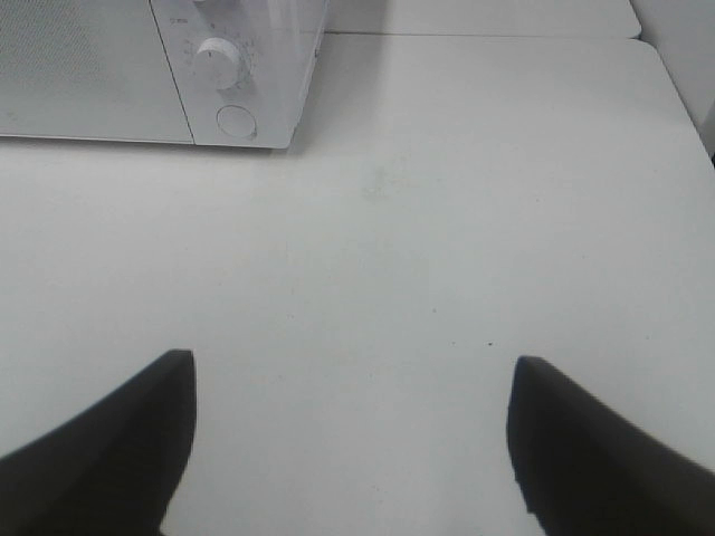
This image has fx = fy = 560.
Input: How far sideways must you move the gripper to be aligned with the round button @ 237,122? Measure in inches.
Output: left: 4.0 inches
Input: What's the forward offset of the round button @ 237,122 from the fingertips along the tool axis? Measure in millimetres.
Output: about 419 millimetres
